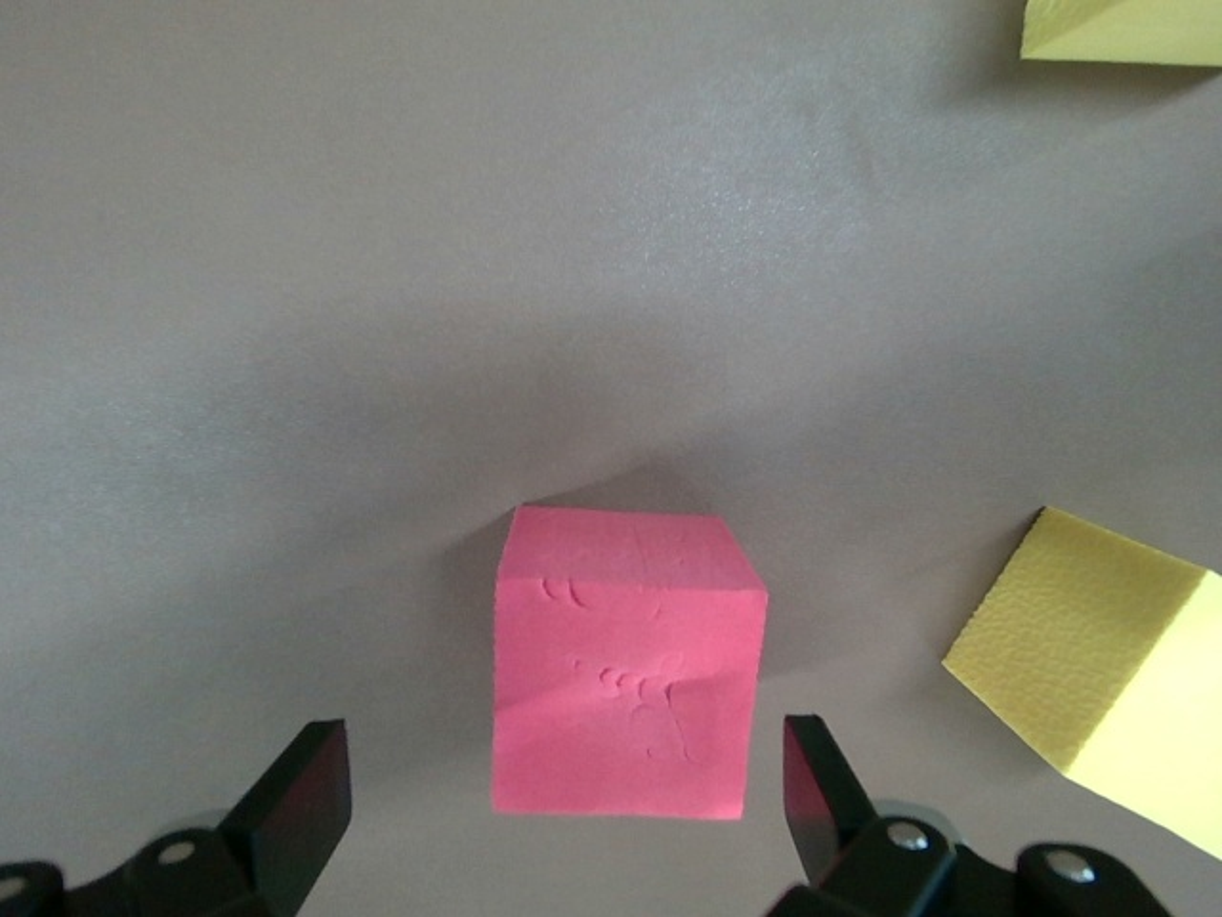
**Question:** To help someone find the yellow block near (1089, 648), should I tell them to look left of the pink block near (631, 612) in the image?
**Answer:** No.

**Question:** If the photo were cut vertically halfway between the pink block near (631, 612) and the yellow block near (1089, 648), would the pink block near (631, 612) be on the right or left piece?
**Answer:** Left.

